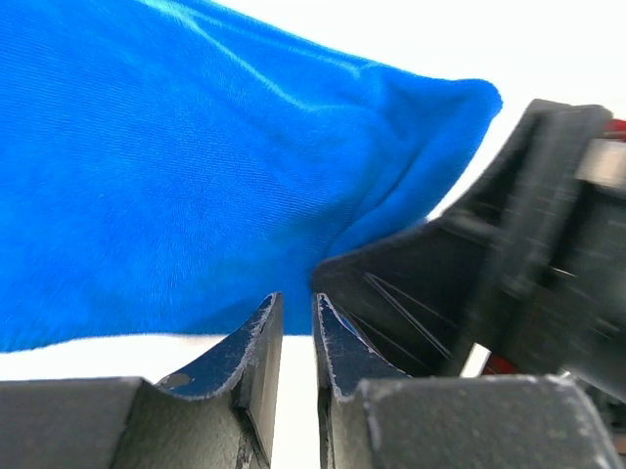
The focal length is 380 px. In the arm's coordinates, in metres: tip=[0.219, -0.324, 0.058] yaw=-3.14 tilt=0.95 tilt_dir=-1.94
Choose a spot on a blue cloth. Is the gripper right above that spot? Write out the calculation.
Blue cloth: at (194, 151)
Where the gripper would land: (267, 290)
Error right in the picture ≈ -0.034 m
Error up in the picture ≈ 0.062 m
Picture right, in the arm's axes = (cos(yaw), sin(yaw)) = (cos(-3.14), sin(-3.14)) = (-1.000, -0.002)
Picture up, in the arm's axes = (-sin(yaw), cos(yaw)) = (0.002, -1.000)
Move = error right · picture right + error up · picture up = -0.034 · (-1.000, -0.002) + 0.062 · (0.002, -1.000) = (0.034, -0.062) m
Target = tip + move = (0.219, -0.324) + (0.034, -0.062) = (0.253, -0.386) m
Length of the move = √(0.034² + (-0.062)²) = 0.071 m
Lined up (within 0.02 m)? 0.071 ≥ 0.02, so no
